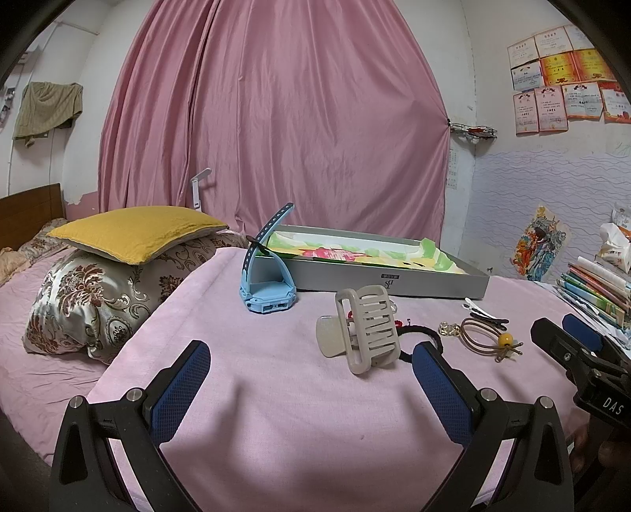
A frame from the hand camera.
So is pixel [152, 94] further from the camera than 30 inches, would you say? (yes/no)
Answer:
yes
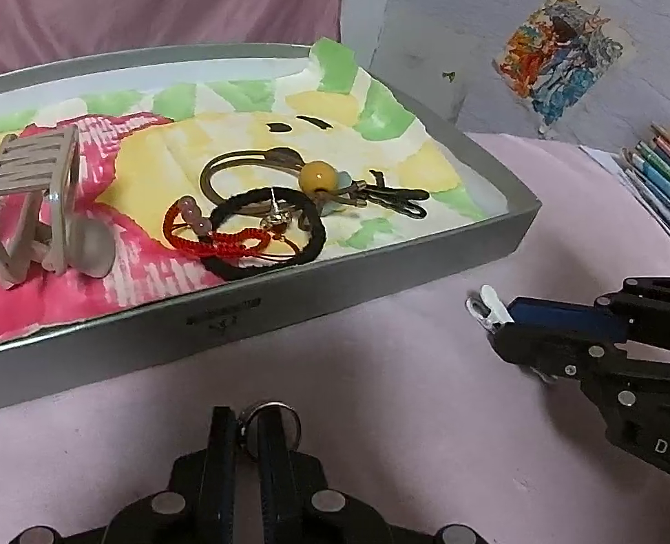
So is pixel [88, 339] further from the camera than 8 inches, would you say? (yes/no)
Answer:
no
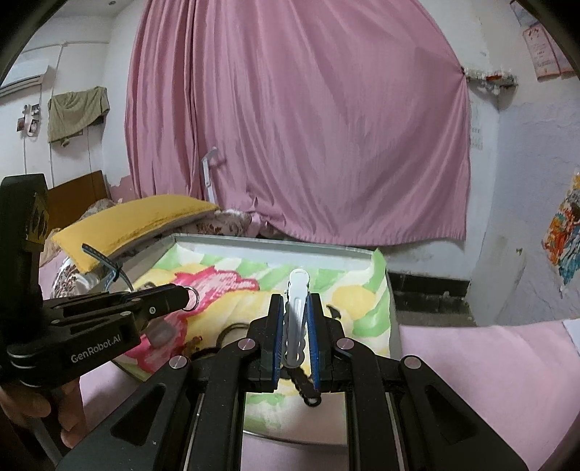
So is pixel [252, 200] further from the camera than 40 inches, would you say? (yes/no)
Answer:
yes
